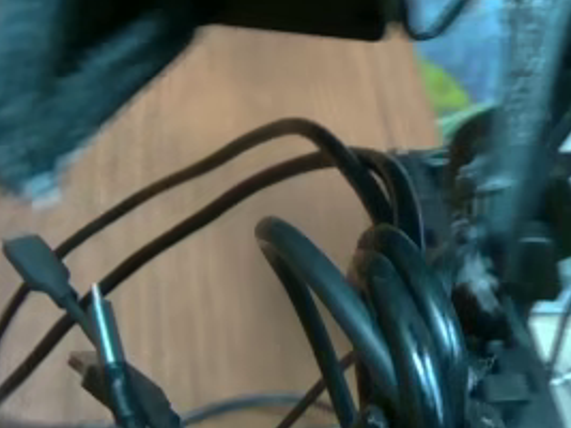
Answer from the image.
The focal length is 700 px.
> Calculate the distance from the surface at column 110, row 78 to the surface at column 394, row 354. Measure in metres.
around 0.095 meters
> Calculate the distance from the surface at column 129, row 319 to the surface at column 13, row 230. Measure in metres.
around 0.093 meters
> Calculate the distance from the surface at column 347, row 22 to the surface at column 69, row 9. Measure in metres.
around 0.063 meters
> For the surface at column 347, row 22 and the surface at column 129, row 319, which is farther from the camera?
the surface at column 129, row 319
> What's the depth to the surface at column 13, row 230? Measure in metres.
around 0.459 meters
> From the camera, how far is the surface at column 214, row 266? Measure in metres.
around 0.461 meters
